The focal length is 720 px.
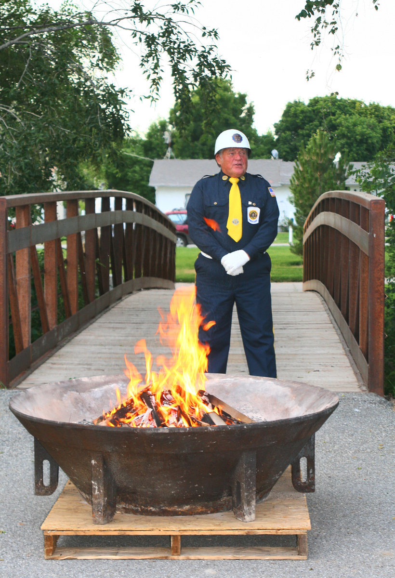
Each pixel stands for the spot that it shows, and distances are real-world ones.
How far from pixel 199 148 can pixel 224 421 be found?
52062mm

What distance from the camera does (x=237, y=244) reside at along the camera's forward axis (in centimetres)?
449

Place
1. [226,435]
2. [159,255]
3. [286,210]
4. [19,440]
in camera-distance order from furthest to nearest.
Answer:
[286,210] → [159,255] → [19,440] → [226,435]

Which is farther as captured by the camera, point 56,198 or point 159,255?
point 159,255

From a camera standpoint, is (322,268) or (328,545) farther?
(322,268)

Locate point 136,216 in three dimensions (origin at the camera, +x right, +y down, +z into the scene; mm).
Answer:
(-848, -1002, 10008)

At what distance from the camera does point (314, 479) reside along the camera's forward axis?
3037 mm

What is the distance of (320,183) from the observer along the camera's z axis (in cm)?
1923

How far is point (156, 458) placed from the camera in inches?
103

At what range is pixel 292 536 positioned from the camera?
2.94m

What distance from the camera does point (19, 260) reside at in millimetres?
5547

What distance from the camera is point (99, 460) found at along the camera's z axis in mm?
2643

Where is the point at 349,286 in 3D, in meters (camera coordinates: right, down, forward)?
(1.32, -0.02, 6.25)

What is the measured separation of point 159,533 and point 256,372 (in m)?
2.01

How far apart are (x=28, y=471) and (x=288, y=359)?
2.89 meters

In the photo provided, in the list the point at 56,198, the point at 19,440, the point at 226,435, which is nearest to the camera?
the point at 226,435

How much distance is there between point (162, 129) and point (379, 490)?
175 ft

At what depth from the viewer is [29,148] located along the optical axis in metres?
8.30

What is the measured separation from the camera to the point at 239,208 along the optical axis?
4.50 metres

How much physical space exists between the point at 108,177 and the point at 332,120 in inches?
649

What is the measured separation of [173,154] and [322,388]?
173 feet

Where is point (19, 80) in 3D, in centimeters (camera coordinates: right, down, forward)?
(-228, -267, 920)

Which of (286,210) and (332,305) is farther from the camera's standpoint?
(286,210)
